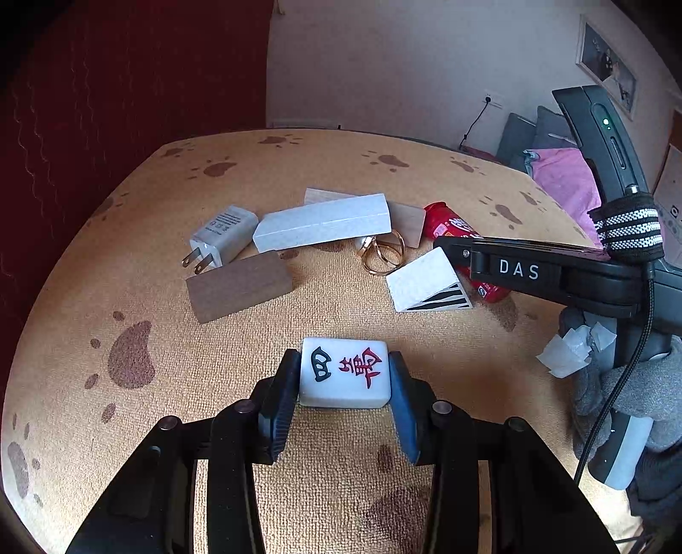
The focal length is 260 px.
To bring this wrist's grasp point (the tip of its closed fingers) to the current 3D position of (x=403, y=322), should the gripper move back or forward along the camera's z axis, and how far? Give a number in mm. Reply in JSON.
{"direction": "forward", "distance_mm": 21}

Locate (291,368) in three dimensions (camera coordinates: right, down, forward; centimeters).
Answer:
(-2.0, 3.2, 10.3)

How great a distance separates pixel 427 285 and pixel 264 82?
59.45 inches

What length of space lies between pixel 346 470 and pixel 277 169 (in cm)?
28.1

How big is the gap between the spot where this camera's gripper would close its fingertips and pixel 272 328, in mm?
41

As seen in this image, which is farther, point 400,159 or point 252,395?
point 400,159

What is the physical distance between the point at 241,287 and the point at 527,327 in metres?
0.198

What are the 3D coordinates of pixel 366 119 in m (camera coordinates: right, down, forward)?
(0.150, -1.011, 1.313)

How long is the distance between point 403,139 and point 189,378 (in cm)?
46.6

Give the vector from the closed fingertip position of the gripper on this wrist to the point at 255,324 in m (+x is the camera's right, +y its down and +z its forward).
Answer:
(-0.047, -0.016, 0.008)

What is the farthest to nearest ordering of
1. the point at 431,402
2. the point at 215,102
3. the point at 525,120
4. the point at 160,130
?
the point at 525,120 > the point at 215,102 > the point at 160,130 > the point at 431,402

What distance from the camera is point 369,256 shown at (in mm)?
185

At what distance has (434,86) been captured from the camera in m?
1.135

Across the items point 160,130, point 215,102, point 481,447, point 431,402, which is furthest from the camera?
point 215,102

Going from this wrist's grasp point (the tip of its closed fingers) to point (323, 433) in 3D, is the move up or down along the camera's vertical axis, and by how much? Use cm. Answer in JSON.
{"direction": "down", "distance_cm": 3.0}

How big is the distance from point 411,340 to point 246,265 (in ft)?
0.345

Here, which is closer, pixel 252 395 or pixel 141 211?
pixel 252 395

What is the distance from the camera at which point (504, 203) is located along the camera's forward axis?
0.971 ft

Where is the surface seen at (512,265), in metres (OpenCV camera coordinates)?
(0.072, -0.010, 0.093)

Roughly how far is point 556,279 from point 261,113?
1.479 meters

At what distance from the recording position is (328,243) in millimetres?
189

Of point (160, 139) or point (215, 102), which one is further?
point (215, 102)

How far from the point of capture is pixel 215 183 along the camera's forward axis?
237mm

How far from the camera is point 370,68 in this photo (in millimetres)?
1075

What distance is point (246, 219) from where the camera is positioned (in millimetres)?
167

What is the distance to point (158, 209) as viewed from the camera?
7.95 inches

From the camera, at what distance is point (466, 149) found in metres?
1.294
